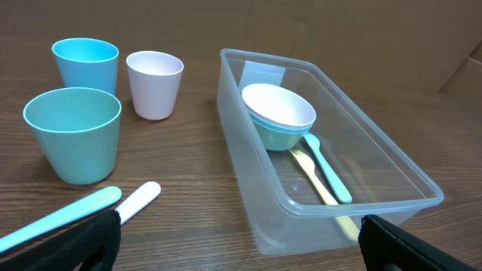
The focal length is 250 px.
<question>In which direction, right or left, would the white cup travel across the frame if it were taken away from the middle?</question>
<answer>left</answer>
<question>If a crop mistakenly cut the white cup out of the photo, which half was removed, left or right?</question>
<answer>left</answer>
